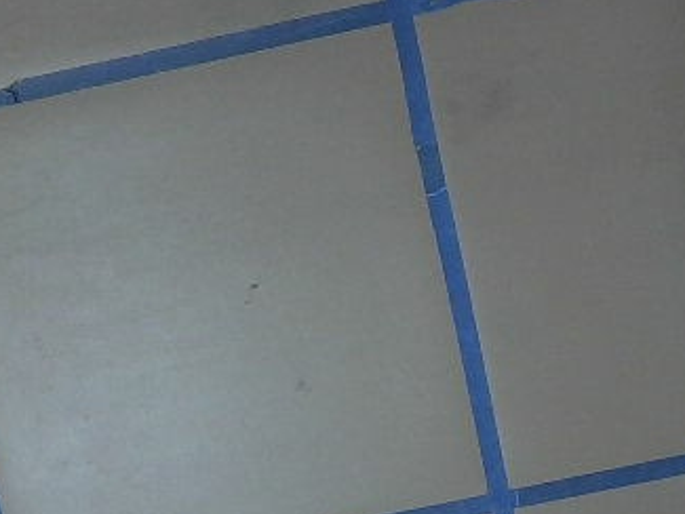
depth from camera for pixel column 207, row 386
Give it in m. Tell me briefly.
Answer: From the lens, pixel column 207, row 386 is about 0.48 m away.
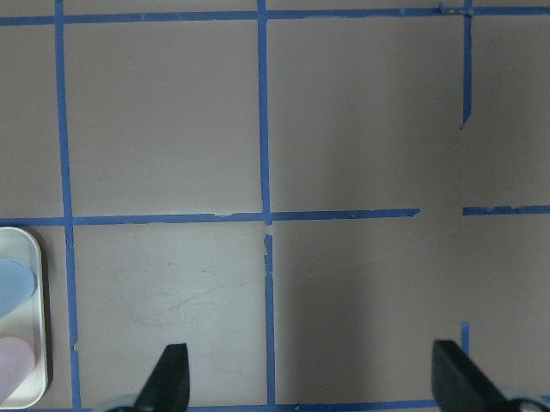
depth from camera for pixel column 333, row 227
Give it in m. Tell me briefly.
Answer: From the lens, pixel column 333, row 227 is about 0.49 m away.
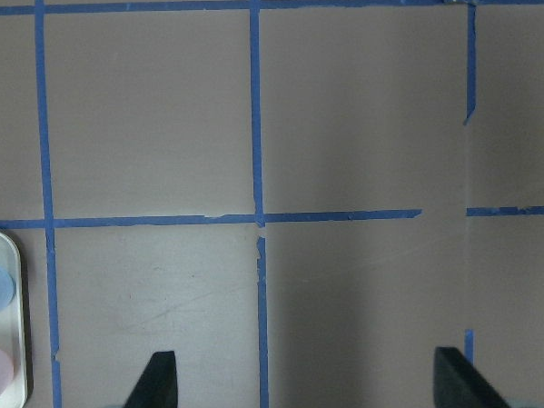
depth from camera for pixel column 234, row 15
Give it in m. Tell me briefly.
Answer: From the lens, pixel column 234, row 15 is about 0.47 m away.
